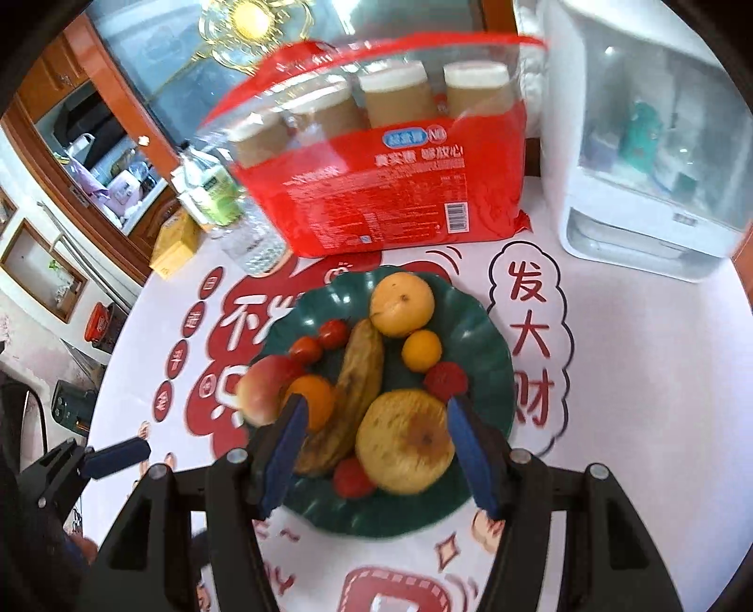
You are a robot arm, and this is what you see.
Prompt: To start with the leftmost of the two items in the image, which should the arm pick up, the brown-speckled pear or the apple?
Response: the apple

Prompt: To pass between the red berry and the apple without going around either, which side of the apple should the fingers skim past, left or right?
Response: right

